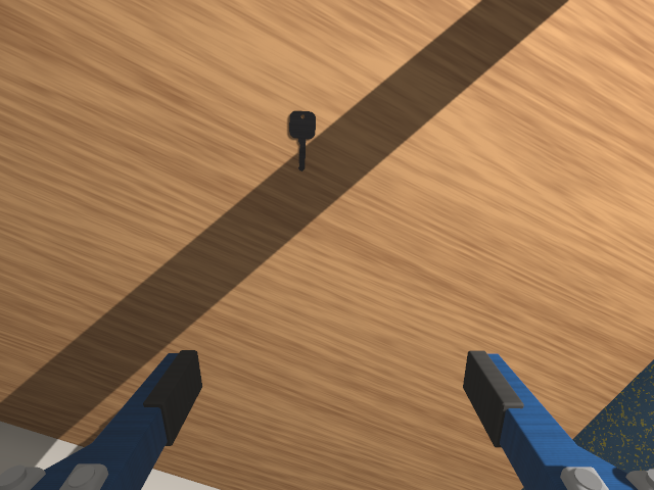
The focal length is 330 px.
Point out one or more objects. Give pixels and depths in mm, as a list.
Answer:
- key (301,132): 347 mm

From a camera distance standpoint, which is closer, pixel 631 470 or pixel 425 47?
pixel 425 47

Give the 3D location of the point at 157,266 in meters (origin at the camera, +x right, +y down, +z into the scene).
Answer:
(-0.207, 0.027, 0.406)

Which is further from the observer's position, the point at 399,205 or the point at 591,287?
the point at 591,287

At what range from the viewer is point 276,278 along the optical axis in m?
0.410

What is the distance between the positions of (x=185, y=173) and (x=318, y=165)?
0.482ft

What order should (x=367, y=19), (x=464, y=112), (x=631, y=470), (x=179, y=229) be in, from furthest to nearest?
(x=631, y=470), (x=179, y=229), (x=464, y=112), (x=367, y=19)

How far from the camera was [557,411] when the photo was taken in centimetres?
48.4

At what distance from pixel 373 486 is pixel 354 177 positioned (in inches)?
19.88

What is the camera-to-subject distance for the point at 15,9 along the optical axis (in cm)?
31.3

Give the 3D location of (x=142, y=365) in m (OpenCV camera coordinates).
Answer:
(-0.255, 0.168, 0.459)

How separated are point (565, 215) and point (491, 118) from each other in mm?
147

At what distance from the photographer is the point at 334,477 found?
535mm

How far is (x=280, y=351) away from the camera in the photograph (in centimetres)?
44.9

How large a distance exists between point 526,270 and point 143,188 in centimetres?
46.1

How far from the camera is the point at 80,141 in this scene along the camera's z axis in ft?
1.162

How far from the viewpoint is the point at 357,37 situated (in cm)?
31.9

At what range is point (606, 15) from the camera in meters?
0.312
